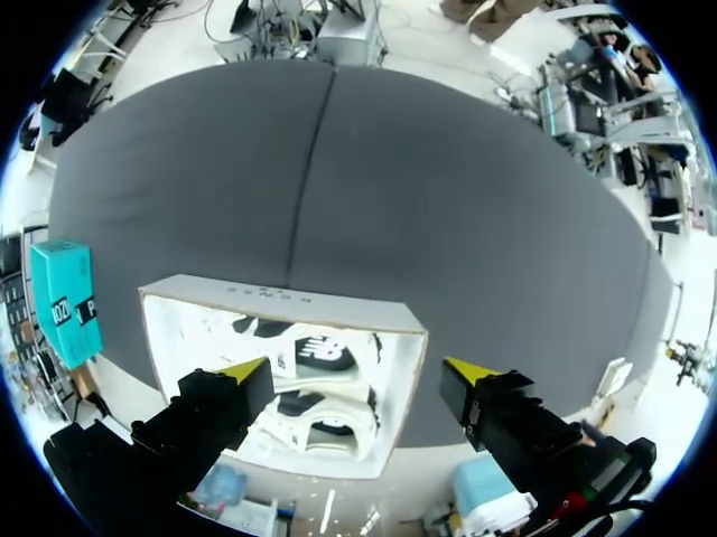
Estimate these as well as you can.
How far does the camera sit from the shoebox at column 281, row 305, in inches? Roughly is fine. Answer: 10 in
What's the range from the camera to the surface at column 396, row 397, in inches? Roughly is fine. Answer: 11 in
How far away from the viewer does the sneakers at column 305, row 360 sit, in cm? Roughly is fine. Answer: 29 cm
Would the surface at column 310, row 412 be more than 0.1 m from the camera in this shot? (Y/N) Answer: Y
